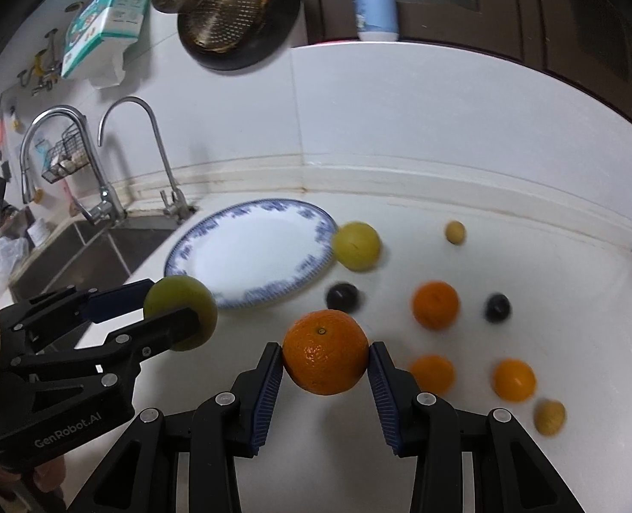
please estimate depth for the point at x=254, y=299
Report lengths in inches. 9.2
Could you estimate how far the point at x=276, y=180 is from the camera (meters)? 0.446
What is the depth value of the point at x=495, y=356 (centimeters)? 17.0
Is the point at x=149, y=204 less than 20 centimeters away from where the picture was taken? Nope.
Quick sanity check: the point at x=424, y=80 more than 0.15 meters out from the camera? Yep.
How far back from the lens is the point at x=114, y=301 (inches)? 5.4
